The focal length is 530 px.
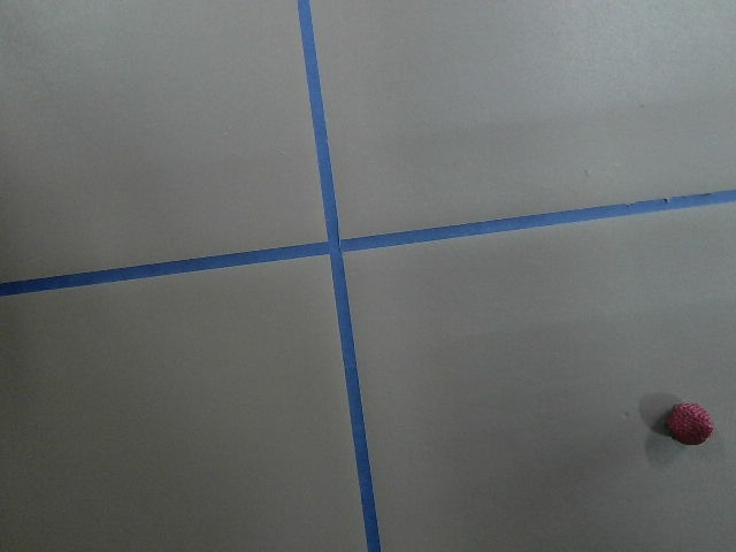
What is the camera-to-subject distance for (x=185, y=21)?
1.396 ft

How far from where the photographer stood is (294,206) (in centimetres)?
41.9

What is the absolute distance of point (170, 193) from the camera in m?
0.418

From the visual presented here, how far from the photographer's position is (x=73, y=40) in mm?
423

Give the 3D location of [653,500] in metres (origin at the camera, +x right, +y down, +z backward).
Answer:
(0.219, 0.170, -0.410)

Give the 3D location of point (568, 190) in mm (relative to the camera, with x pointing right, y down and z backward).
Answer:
(158, -70, -423)

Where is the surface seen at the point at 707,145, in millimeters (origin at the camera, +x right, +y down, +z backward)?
(271, -107, -426)

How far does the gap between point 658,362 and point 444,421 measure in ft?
0.568

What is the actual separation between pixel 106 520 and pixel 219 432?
4.20 inches

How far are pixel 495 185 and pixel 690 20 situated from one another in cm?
21.2

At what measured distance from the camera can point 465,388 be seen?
1.354 feet

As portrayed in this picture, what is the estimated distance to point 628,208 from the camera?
42.3cm

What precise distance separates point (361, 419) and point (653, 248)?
0.265 m

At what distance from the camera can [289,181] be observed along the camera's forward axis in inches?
16.52

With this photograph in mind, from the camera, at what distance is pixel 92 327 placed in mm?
411

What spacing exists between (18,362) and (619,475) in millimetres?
469

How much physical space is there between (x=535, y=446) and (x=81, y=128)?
0.432 metres

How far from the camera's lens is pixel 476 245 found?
419 mm
